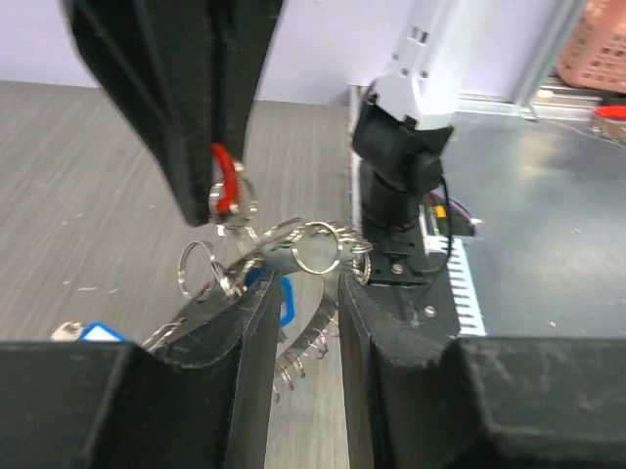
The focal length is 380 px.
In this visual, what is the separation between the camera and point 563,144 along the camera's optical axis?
1.918ft

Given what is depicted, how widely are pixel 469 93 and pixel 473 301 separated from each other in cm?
42.4

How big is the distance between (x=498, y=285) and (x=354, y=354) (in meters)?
0.367

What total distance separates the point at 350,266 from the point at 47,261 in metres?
0.380

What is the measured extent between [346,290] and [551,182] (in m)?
0.522

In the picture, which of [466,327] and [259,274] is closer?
[259,274]

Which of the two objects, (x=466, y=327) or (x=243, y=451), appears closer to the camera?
(x=243, y=451)

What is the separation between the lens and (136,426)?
37mm

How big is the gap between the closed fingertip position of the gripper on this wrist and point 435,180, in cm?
26.3

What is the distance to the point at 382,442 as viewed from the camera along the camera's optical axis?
0.069 m

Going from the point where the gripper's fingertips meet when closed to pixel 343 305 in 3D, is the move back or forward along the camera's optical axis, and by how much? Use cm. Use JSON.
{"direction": "back", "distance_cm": 3.0}

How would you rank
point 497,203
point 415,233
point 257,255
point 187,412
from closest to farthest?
1. point 187,412
2. point 257,255
3. point 415,233
4. point 497,203

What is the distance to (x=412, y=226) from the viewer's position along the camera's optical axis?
1.446 feet

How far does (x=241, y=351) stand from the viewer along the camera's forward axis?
7.4 cm

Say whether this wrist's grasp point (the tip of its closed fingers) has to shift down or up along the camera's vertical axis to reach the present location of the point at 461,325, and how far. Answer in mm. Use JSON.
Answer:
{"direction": "down", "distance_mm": 71}

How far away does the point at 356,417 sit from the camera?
9.0cm

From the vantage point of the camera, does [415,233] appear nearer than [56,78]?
Yes

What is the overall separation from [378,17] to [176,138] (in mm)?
574

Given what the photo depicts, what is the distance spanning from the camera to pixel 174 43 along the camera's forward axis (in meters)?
0.099

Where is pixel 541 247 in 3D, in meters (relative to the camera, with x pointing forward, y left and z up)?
(0.445, -0.267, -0.013)

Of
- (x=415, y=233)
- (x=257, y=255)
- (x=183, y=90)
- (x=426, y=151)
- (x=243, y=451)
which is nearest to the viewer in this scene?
(x=243, y=451)

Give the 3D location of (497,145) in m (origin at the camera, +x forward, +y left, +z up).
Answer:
(0.575, -0.278, 0.138)

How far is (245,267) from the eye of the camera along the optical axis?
0.142 metres

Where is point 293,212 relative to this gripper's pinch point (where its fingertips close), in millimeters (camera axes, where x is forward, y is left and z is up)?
(317, 21, 46)

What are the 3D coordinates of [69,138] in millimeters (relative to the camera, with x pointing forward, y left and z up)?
(540, 346, 140)

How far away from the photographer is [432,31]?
28.7cm

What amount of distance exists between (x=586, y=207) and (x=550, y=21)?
0.965ft
